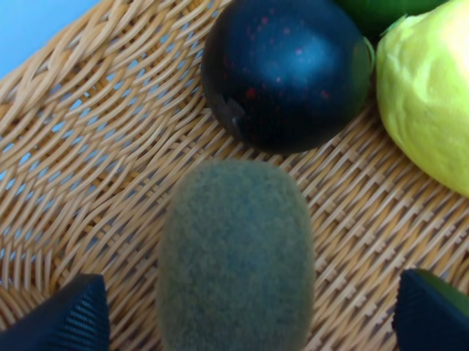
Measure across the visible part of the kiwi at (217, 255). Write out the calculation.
Actual size: about 5.0 cm
Endpoints: (160, 255), (313, 255)
Apparent size = 313 - 160 = 153 px
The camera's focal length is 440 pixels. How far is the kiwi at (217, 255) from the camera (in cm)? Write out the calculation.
Depth = focal length * actual size / apparent size = 440 * 5.0 / 153 = 14.4 cm
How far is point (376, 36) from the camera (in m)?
0.182
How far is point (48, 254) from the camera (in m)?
0.176
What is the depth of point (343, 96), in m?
0.151
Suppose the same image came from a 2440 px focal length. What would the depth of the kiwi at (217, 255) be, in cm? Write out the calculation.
Depth = focal length * actual size / apparent size = 2440 * 5.0 / 153 = 79.7 cm
